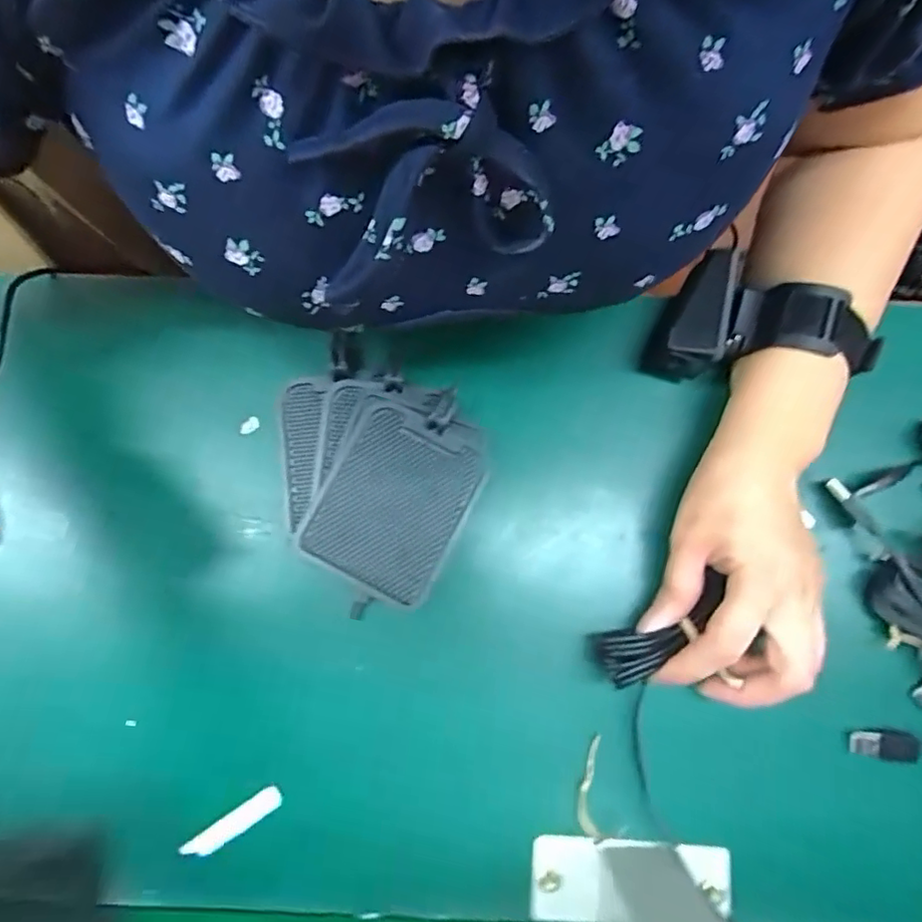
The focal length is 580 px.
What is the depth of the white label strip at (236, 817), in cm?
30.5
